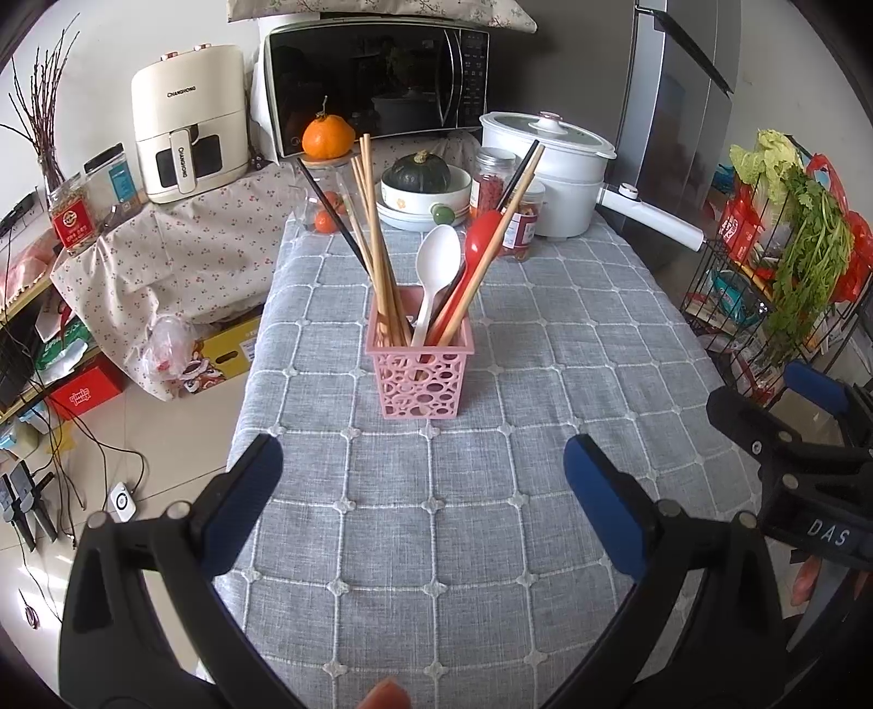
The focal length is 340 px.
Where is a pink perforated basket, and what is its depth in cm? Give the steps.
Position in the image: (419, 382)
Endpoints: (372, 356), (463, 375)
Size in the image = sqrt((463 - 372)^2 + (375 - 356)^2) = 93 px
Physical size ≈ 7.1 cm
Distance = focal length * physical size / size in the image = 340 * 7.1 / 93 = 26.0 cm
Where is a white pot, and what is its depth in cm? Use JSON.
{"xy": [571, 168], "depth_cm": 41.1}
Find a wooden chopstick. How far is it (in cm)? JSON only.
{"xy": [525, 180], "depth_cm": 20.2}
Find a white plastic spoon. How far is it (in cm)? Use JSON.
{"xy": [437, 262], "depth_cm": 26.3}
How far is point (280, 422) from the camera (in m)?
0.296
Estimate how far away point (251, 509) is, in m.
0.079
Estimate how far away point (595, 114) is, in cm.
54.2
